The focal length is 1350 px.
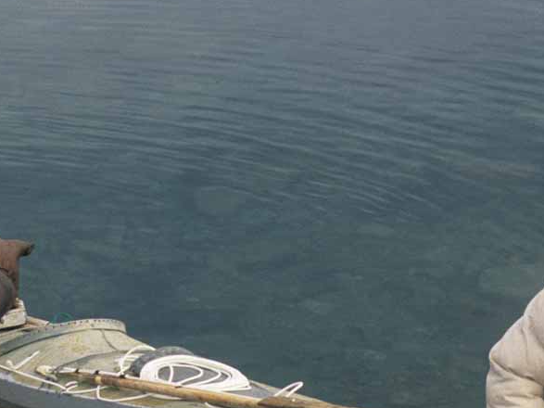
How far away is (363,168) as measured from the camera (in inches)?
702

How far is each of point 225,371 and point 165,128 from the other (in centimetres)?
1036

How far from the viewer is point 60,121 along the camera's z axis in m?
19.2

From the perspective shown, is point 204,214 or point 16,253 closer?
point 16,253

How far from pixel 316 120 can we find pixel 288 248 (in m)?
3.86

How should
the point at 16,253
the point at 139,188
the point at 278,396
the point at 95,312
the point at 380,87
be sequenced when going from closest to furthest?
the point at 278,396 < the point at 16,253 < the point at 95,312 < the point at 139,188 < the point at 380,87

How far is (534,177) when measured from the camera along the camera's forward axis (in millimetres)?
17531

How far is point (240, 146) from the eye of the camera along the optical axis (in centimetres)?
1833

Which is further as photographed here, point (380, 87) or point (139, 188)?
point (380, 87)

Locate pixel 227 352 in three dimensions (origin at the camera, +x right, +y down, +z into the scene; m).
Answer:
(-0.45, 1.50, 13.55)

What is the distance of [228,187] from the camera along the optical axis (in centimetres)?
1721

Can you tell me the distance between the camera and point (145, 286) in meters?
14.9

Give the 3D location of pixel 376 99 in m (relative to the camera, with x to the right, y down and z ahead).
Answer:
(1.52, -1.51, 19.87)

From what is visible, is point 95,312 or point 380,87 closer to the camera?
point 95,312

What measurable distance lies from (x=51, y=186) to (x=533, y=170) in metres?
6.24

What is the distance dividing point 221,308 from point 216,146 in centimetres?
438

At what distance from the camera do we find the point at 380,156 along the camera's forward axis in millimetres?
18224

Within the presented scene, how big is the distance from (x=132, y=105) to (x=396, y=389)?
325 inches

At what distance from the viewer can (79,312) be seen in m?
14.2

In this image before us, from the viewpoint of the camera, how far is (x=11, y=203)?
1679cm

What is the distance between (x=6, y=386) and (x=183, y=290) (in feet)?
17.7

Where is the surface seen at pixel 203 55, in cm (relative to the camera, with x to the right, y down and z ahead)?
(-111, -239, 2185)

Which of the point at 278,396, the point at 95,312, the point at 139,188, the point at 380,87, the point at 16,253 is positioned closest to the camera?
the point at 278,396
